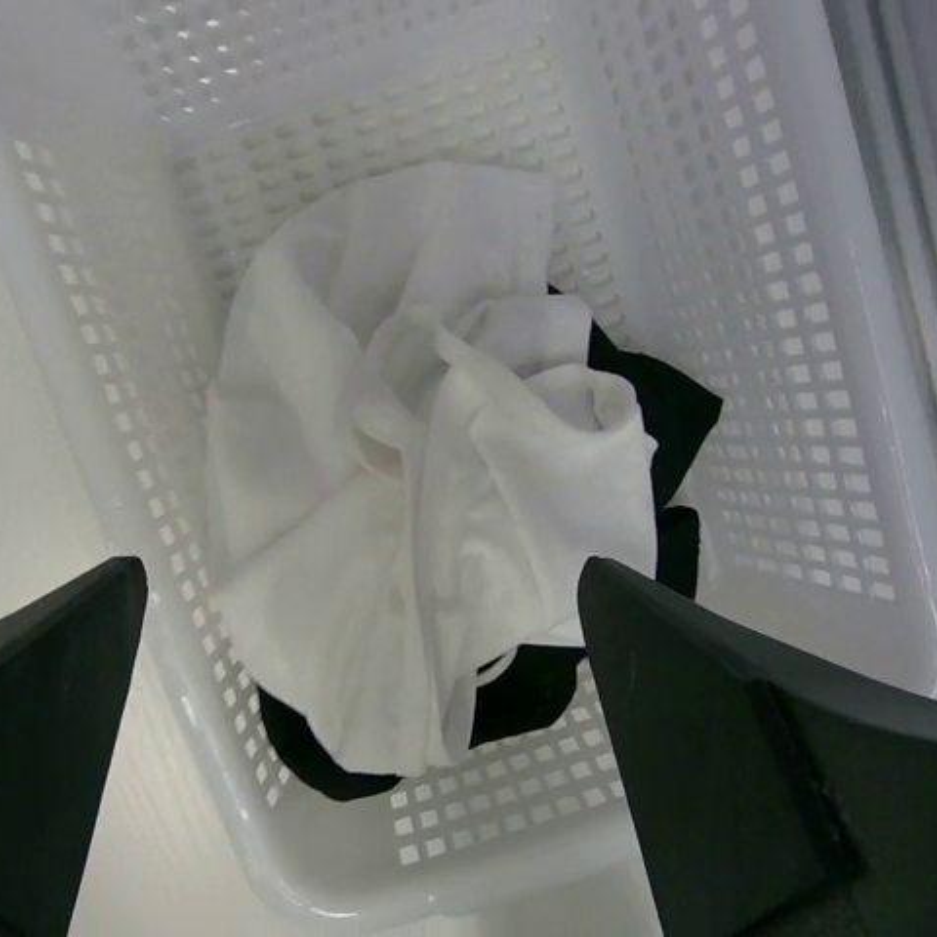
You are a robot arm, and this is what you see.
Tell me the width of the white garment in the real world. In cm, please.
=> 15.5 cm
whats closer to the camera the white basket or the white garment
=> The white garment
